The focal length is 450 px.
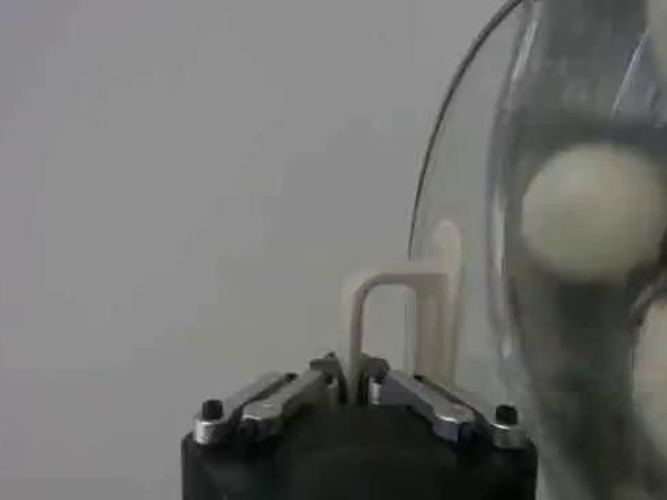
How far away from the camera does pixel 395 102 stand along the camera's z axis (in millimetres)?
474

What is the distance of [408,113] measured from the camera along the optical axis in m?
0.476

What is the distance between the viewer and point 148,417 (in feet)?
1.769

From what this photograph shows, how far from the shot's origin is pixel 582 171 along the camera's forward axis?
239 mm

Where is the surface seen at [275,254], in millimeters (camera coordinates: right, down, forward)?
(-65, 6, 501)

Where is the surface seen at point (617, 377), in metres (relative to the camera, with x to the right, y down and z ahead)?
(0.150, 0.067, 0.235)

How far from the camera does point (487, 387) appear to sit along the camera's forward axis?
0.515 m

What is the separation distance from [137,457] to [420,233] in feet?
1.445

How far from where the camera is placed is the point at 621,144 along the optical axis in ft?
0.820

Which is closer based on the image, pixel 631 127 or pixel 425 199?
pixel 631 127

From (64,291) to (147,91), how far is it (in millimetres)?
246

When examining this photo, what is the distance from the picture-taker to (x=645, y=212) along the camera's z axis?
8.91 inches

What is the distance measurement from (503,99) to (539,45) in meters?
0.034

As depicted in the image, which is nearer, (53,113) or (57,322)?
(53,113)

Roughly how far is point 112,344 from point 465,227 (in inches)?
16.87

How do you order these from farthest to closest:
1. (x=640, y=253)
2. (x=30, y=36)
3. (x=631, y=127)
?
(x=30, y=36), (x=631, y=127), (x=640, y=253)

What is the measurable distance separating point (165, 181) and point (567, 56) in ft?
1.280

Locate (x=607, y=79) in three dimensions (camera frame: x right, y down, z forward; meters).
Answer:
(0.153, -0.095, 0.252)

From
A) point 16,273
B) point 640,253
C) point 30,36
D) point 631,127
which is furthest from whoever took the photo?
point 16,273

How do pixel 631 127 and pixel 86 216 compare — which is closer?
pixel 631 127

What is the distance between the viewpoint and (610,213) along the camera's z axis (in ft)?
0.753

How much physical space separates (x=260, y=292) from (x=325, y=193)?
5.27 inches

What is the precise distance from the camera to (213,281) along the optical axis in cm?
50.7
